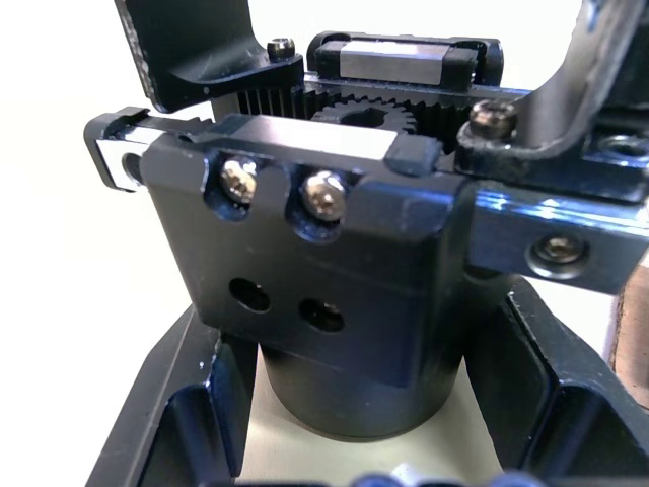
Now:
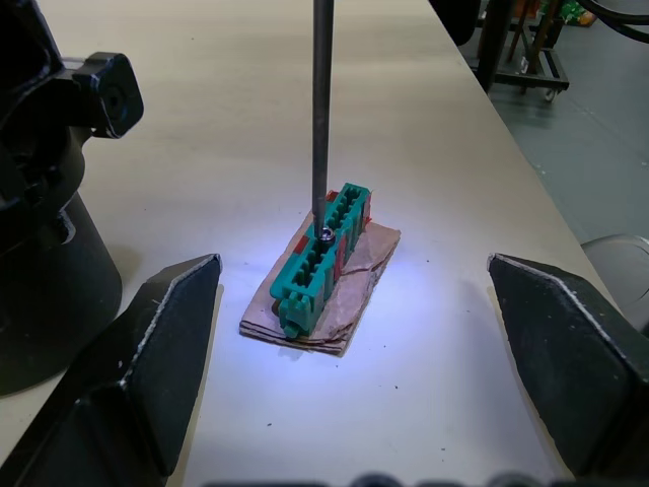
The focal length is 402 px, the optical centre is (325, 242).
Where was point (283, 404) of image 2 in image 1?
out of view
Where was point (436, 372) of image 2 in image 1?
out of view
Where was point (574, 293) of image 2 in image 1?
on the gripper
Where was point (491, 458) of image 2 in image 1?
out of view
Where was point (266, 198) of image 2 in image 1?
hidden
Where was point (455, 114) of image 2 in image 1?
out of view
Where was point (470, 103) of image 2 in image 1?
out of view
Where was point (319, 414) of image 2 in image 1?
out of view
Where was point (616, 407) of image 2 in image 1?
on the gripper
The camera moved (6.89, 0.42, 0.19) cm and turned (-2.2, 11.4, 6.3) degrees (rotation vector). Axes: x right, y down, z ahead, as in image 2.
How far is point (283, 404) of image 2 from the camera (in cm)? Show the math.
Same point in image 1: out of view, so can't triangulate
Estimated depth ≈ 8.5 cm
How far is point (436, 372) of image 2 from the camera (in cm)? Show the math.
Same point in image 1: out of view, so can't triangulate
Estimated depth ≈ 9.1 cm
